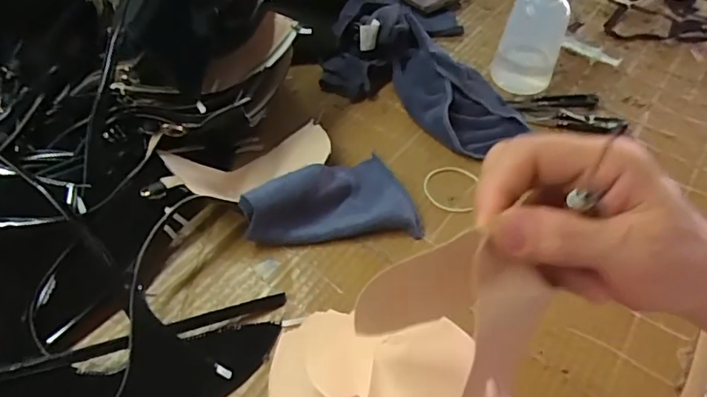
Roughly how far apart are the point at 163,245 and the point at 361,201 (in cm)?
16.9

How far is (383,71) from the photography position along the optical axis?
574 mm

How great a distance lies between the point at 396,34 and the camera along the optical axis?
22.12 inches

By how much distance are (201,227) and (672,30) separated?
605 millimetres

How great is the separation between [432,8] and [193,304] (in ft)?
1.574

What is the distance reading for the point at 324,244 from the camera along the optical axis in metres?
0.441

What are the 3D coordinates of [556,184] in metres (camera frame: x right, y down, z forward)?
(0.084, -0.006, 0.221)

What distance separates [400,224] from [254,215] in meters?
0.122

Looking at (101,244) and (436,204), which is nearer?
(101,244)

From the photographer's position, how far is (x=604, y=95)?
58.6cm

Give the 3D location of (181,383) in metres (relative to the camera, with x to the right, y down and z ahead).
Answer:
(-0.115, 0.123, 0.356)

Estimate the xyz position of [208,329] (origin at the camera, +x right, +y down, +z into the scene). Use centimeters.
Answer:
(-10.4, 9.4, 38.1)

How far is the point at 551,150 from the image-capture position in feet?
0.713

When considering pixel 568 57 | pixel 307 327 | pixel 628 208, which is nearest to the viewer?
pixel 628 208

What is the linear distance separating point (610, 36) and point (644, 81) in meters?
0.092

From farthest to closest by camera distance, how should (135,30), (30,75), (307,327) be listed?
(30,75), (135,30), (307,327)

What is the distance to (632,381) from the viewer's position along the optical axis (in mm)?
370

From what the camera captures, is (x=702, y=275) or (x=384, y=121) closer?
(x=702, y=275)

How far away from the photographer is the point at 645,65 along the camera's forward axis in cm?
62.1

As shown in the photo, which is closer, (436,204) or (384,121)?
(436,204)

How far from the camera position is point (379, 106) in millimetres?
560

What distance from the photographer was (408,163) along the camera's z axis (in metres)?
0.508

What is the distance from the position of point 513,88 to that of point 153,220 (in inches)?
16.16
